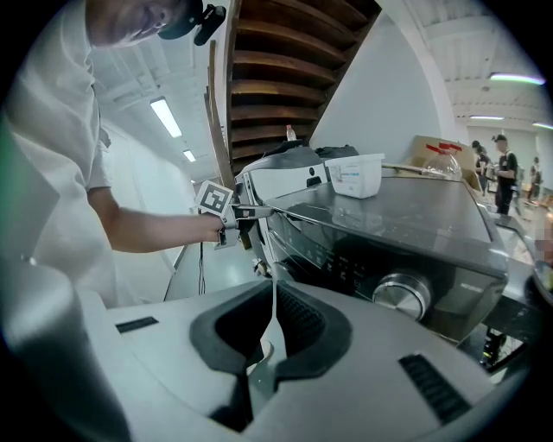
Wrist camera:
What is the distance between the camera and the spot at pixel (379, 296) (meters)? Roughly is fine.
0.12

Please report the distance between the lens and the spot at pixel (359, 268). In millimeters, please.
153

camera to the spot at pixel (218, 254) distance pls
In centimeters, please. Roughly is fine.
199

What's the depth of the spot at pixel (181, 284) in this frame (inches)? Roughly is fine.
54

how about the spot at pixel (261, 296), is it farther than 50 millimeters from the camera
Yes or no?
yes

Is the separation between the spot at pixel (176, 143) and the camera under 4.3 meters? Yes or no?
yes

